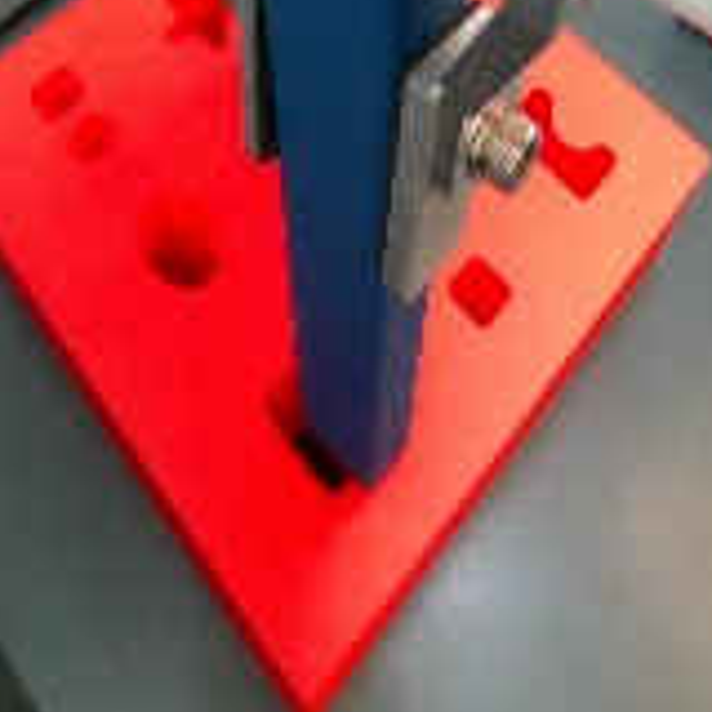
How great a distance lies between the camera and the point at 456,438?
0.235m

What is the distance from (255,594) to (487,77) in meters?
0.141

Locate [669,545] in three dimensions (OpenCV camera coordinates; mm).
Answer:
(121, 55, 280)

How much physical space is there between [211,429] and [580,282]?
0.140 metres

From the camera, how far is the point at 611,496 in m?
0.286

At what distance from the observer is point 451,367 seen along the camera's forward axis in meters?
0.245

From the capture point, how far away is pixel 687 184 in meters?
0.285

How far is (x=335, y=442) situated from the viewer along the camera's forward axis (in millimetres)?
216

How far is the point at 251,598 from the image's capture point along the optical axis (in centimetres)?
21.0

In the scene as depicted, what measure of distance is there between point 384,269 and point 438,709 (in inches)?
6.04

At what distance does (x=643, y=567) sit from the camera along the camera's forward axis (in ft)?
0.906

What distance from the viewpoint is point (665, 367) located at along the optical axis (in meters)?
0.310

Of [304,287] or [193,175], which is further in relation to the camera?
[193,175]

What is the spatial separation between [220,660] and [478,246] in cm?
14.7

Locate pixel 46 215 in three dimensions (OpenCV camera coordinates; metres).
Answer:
(-0.116, -0.040, 0.253)

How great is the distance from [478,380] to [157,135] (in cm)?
14.3

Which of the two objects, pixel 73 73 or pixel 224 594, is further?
pixel 73 73

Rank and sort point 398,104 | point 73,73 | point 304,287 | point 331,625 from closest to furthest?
point 398,104, point 304,287, point 331,625, point 73,73

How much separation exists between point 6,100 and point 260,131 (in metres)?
0.179

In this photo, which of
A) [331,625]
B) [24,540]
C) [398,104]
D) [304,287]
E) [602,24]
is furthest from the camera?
[602,24]

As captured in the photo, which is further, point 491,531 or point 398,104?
point 491,531

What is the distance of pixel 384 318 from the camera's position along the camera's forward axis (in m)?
0.158

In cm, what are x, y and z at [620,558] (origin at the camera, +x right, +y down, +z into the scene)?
(10.1, 5.8, 27.6)
